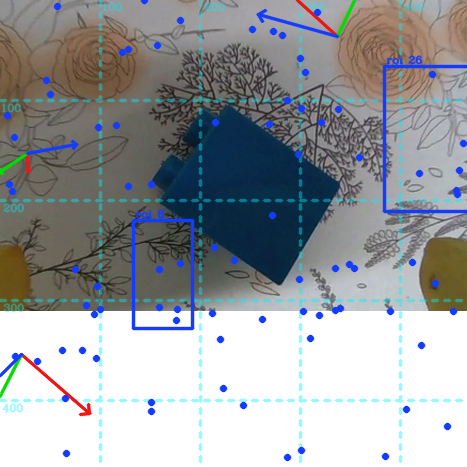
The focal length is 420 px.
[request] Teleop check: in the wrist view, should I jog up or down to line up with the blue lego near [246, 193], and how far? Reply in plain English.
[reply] It's 5 mm up.
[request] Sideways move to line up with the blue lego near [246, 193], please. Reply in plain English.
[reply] Approximately 6 mm right.
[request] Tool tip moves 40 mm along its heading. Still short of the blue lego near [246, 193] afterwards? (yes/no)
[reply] No.
